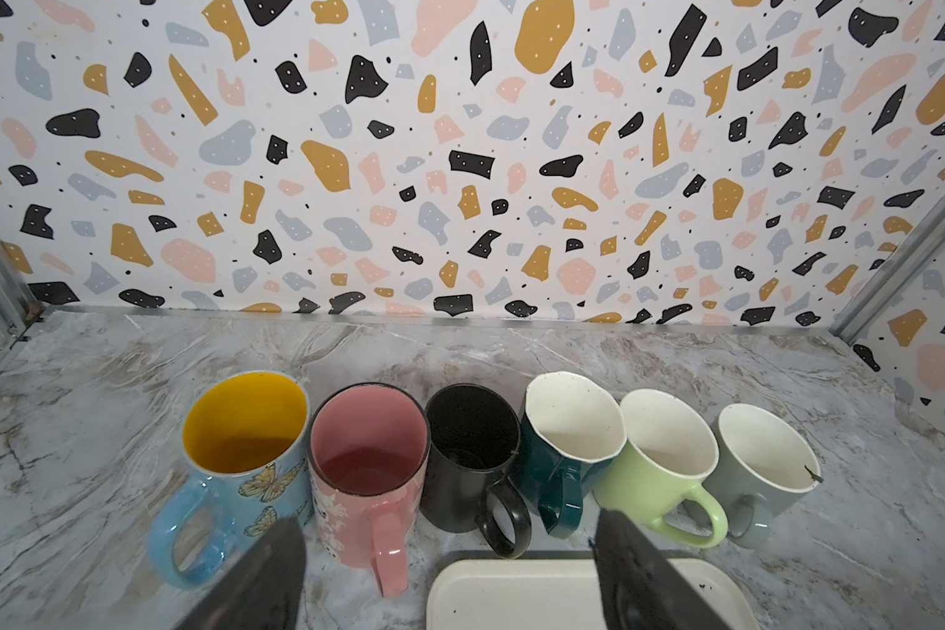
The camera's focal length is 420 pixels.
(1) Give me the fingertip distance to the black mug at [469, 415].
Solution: Approximately 29.9 cm.
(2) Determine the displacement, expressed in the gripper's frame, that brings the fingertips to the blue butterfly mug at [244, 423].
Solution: 16.4 cm to the left, 14.6 cm down and 20.3 cm forward.
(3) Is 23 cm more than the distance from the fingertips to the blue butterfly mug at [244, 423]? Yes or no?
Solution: No.
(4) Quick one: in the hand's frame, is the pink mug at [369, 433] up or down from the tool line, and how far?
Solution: 16.4 cm down.
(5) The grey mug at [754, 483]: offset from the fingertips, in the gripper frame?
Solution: 24.8 cm to the right, 18.8 cm down and 17.9 cm forward.
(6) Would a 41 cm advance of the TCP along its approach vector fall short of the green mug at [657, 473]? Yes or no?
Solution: No.
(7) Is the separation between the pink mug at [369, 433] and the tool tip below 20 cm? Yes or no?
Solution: No.
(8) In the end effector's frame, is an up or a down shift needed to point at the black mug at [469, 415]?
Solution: Down.
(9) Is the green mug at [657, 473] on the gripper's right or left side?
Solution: Right.
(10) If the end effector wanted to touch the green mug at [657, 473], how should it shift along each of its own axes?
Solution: 16.6 cm to the right, 17.5 cm down and 17.8 cm forward.
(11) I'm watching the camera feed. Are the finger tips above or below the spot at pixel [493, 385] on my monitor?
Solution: Below.
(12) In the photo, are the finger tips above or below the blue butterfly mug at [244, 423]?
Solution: Below.
